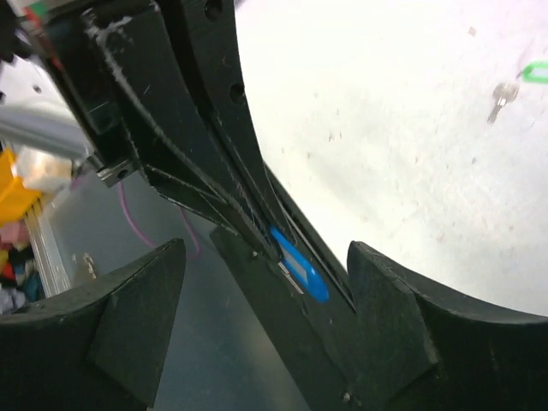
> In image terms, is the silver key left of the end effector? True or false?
False.
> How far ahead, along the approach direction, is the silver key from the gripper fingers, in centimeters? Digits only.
30
